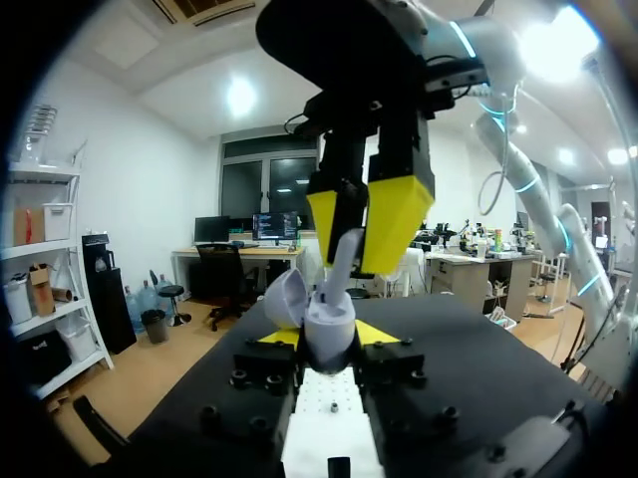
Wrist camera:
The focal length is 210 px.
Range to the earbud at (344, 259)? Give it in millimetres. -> 83 millimetres
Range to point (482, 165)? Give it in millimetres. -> 2436 millimetres
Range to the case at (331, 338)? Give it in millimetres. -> 83 millimetres
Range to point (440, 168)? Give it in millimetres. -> 2529 millimetres
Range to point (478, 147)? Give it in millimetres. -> 2410 millimetres
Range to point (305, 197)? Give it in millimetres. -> 2890 millimetres
